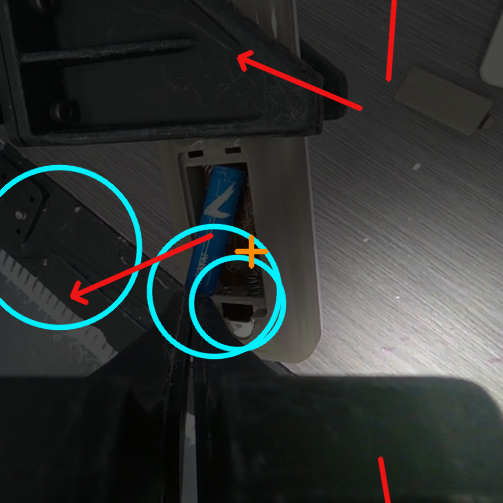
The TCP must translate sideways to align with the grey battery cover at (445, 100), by 16.3 cm to the right.
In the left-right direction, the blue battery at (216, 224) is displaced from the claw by 0.8 cm to the right.
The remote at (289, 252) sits 3.7 cm from the gripper's fingertips.
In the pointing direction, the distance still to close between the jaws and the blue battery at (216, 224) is 1.5 cm.
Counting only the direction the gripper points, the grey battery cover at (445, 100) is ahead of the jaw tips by 18.3 cm.
